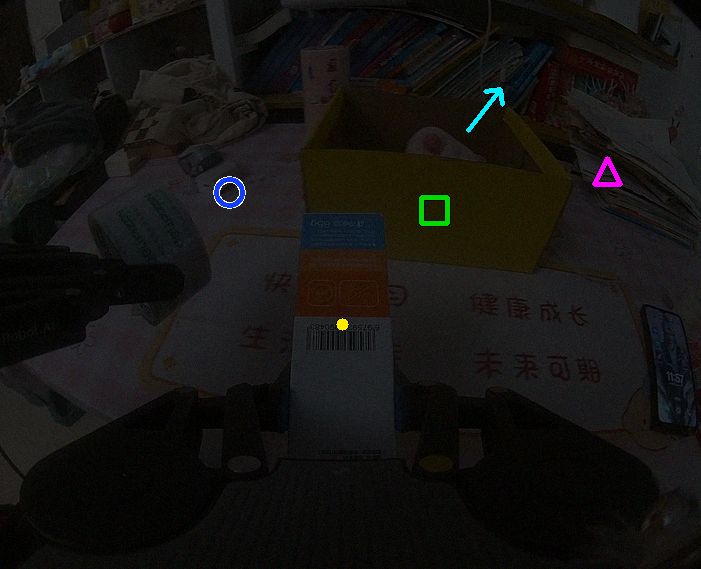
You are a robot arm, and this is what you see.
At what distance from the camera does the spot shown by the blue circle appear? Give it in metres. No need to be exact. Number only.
0.43
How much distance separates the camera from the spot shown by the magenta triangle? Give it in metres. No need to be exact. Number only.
0.36
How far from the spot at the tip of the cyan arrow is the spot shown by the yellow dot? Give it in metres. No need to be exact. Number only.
0.68
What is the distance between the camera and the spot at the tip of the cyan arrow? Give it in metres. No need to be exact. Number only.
0.52
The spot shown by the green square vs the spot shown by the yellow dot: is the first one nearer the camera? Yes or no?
no
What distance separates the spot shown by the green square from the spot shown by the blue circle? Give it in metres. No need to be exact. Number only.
0.29
